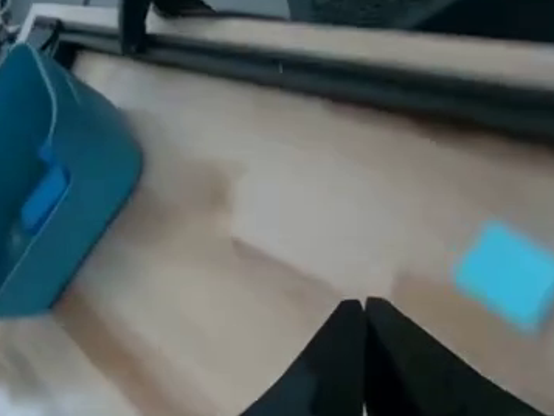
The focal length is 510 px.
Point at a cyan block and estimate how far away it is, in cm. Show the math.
Location: (512, 277)
Edge pixels: (470, 248), (553, 303)
Apparent size = √((553 - 470)² + (303 - 248)²) = 100 px
Real size ≈ 4.0 cm
Depth = focal length · real size / apparent size = 510 · 4.0 / 100 = 20.4 cm
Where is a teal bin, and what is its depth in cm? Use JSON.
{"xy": [61, 124], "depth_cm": 32.6}
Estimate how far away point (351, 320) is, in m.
0.09
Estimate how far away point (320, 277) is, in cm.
26.9
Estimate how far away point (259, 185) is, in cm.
31.1
